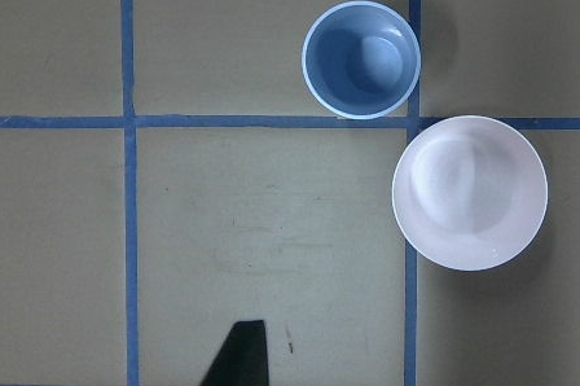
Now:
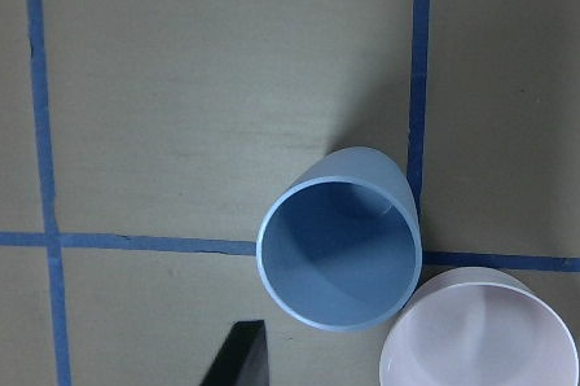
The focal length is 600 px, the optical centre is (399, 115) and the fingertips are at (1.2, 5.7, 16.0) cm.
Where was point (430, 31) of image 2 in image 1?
out of view
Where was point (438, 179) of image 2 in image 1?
[433, 58]
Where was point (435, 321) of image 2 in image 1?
[435, 171]
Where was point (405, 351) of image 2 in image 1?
[412, 197]
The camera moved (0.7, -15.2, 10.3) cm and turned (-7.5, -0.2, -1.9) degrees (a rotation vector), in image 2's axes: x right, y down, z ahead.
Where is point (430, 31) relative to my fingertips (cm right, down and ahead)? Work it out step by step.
Same point in image 1: out of view, so can't triangulate
Estimated depth ≈ 36.7 cm
Right of the camera = (x - centre x) × depth / focal length = (430 - 399) × 36.7 / 600 = 1.9 cm
Down from the camera = (y - centre y) × depth / focal length = (31 - 115) × 36.7 / 600 = -5.1 cm
From the fingertips = (right, down, depth) - fingertips = (1.9, -5.1, 36.7) - (1.2, 5.7, 16.0) = (0.7, -10.8, 20.7) cm
Between the fingers? no
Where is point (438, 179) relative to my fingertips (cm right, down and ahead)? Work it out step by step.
Same point in image 1: (433, 58)
Lens distortion: small
Corrected for the turn = (433, 58) rotated by (7.5, 0.2, 1.9) degrees = (439, -21)
Parallax in y = -21 - 179 = -200 px
Pixels from centre = -21 - 115 = -136 px
Depth = (focal length × move down - pixels from centre × move ahead) / parallax = (600 × (-15.2) - (-136) × 10.3) / (-200) = (-9120 - (-1400.8)) / (-200) = -7719.2 / (-200) = 38.6 cm
Right of the camera = (x - centre x) × depth / focal length = (438 - 399) × 38.6 / 600 = 2.5 cm
Down from the camera = (y - centre y) × depth / focal length = (179 - 115) × 38.6 / 600 = 4.1 cm
From the fingertips = (right, down, depth) - fingertips = (2.5, 4.1, 38.6) - (1.2, 5.7, 16.0) = (1.3, -1.6, 22.6) cm
Between the fingers? no
